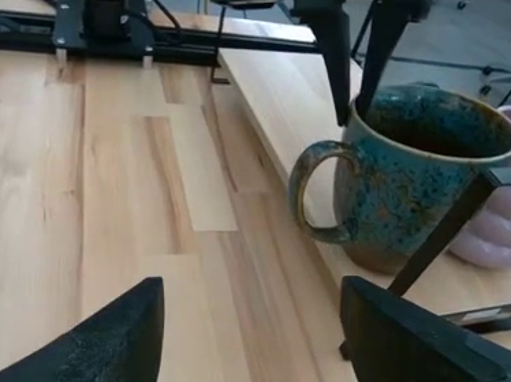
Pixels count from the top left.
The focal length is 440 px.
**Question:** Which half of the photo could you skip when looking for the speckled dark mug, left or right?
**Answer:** left

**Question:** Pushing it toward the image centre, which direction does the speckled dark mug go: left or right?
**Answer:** left

